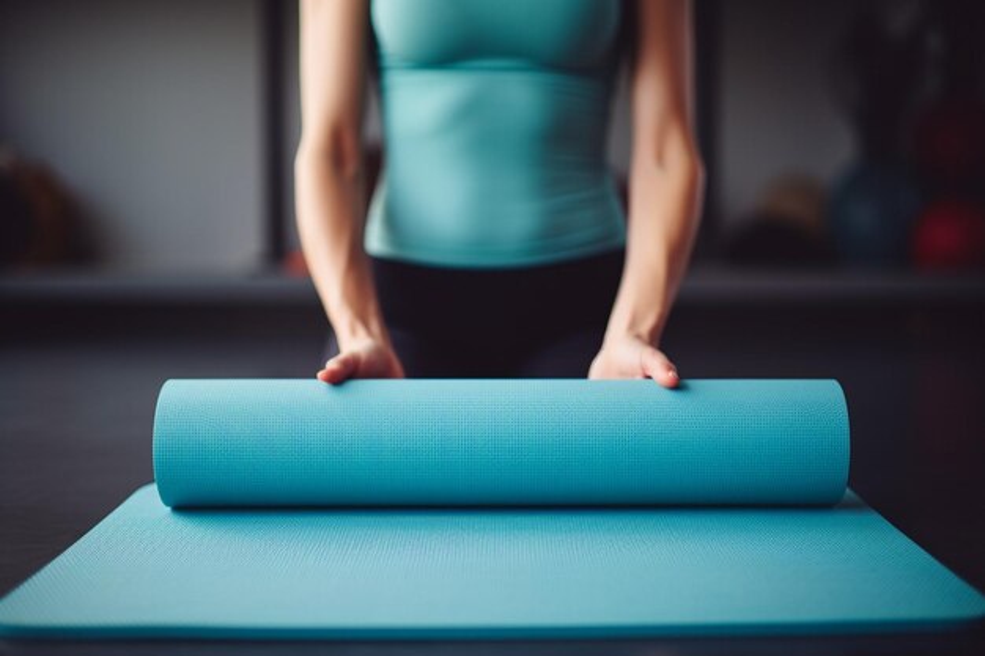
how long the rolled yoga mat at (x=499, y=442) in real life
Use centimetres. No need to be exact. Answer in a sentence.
Based on the photo, the length of the rolled yoga mat at (x=499, y=442) is estimated at 61 cm.
